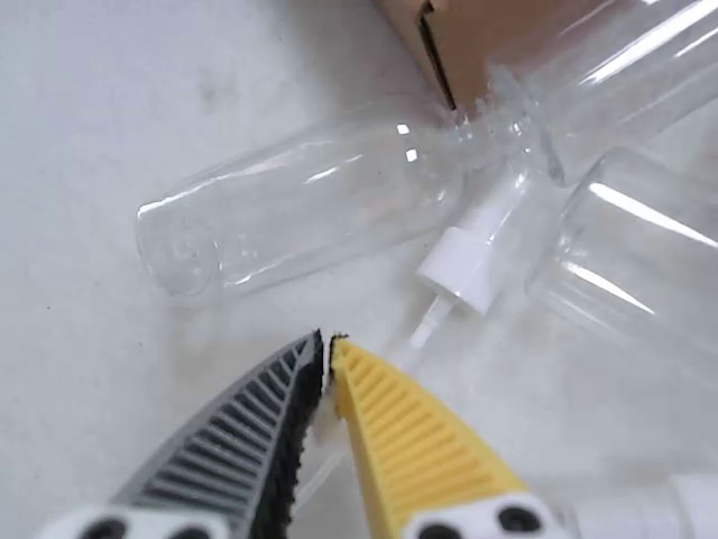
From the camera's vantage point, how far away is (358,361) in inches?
4.89

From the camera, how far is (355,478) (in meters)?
0.14

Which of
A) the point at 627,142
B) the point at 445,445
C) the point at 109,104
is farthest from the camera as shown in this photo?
the point at 109,104

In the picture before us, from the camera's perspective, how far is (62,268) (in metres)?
0.21

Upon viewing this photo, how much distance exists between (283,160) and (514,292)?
0.296 feet

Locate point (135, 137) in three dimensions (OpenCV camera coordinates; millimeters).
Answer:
(-91, -54, 206)

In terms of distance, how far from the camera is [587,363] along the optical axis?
0.424ft

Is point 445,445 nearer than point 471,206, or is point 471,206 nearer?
point 445,445

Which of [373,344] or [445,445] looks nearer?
[445,445]

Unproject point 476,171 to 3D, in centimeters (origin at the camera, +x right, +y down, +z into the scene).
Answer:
(3.4, -3.0, 14.9)

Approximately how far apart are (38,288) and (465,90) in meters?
0.18

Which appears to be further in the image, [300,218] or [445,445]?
[300,218]

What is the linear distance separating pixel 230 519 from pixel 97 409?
0.436 ft

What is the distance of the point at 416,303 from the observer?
0.15 m

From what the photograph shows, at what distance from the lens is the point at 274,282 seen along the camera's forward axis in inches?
6.62

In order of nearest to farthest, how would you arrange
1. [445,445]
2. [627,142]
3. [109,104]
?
[445,445] < [627,142] < [109,104]

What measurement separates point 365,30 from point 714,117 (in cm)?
10.9

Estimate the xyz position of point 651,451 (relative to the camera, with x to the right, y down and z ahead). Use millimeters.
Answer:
(69, 43, 121)

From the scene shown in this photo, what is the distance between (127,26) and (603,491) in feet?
0.81

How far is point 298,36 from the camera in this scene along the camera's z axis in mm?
186

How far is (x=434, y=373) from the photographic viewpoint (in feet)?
0.47

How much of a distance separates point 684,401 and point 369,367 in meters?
0.07

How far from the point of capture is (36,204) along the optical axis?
0.22 m
